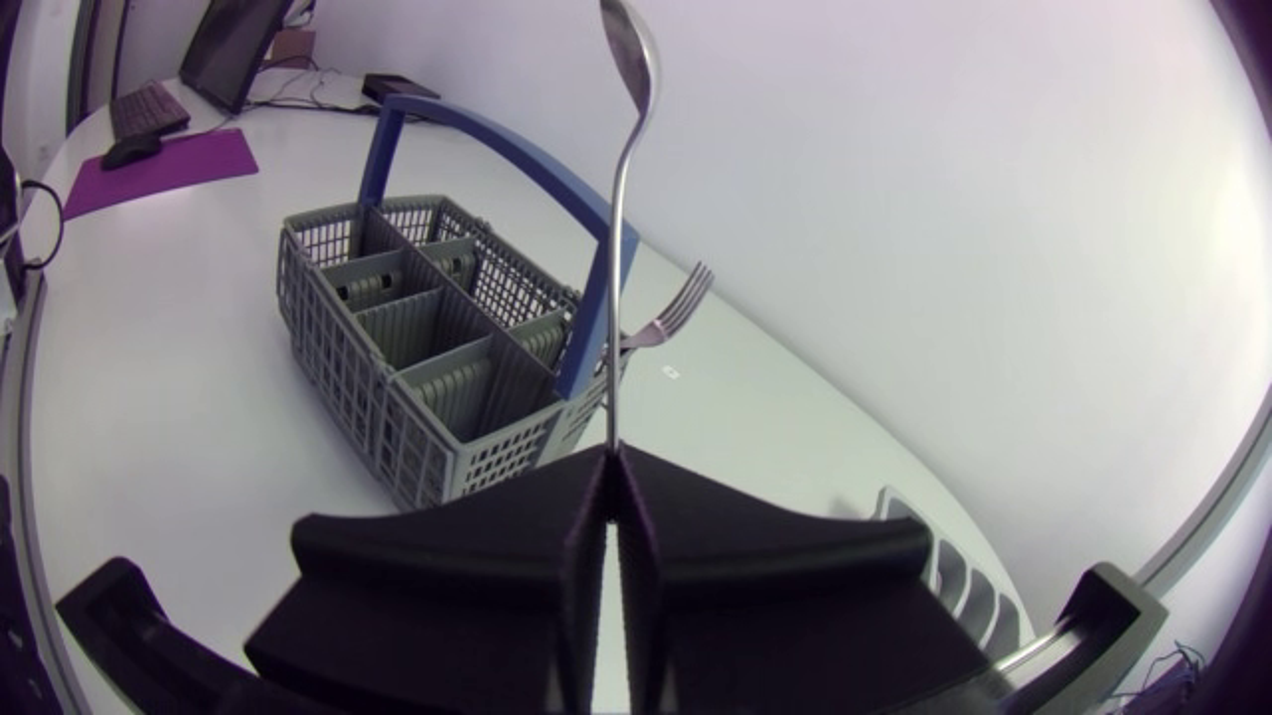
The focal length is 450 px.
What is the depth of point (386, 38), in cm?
111.1
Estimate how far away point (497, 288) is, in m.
0.345
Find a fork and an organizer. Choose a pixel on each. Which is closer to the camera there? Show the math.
Fork: at (664, 326), depth ≈ 28.4 cm
Organizer: at (470, 384), depth ≈ 24.5 cm
Comparison: 24.5 < 28.4
Answer: organizer
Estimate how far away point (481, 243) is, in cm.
34.5
